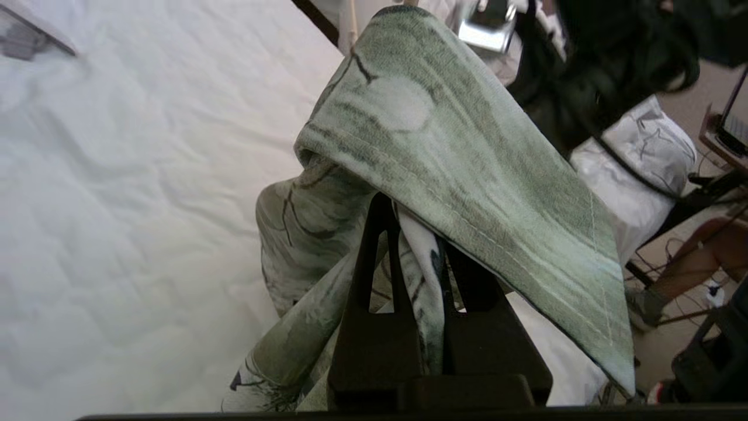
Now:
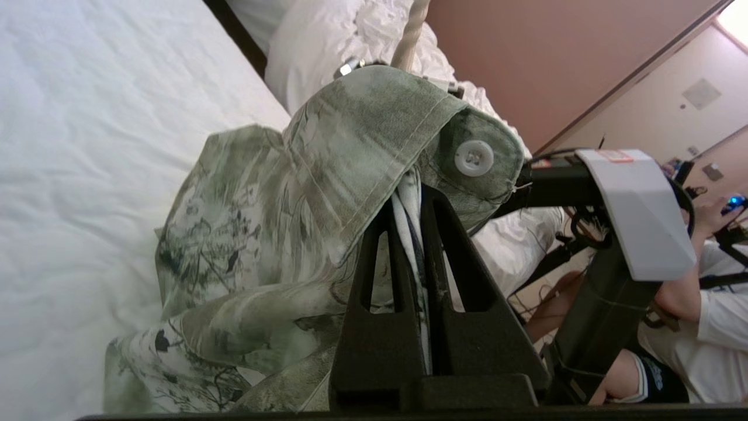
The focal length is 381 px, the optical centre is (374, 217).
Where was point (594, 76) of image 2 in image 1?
out of view
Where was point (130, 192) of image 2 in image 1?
[227, 173]
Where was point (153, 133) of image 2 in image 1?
[240, 113]
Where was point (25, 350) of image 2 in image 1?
[156, 327]
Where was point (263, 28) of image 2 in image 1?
[330, 2]
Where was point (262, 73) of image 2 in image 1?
[336, 46]
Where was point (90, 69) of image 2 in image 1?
[179, 62]
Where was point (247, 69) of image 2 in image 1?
[320, 39]
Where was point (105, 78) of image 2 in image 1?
[192, 67]
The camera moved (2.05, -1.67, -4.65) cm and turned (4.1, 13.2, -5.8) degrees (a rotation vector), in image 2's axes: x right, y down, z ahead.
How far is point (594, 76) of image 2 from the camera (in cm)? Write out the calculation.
Same point in image 1: out of view, so can't triangulate
Depth by eye ≈ 293.0 cm
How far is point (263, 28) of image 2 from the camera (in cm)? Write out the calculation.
Same point in image 1: (330, 2)
Lens distortion: small
Corrected for the turn = (330, 2) rotated by (-4.1, -13.2, 5.8) degrees = (262, 20)
Disparity in y = 20 − 28 = -8 px, too small to triangulate
Depth by eye ≈ 130.4 cm
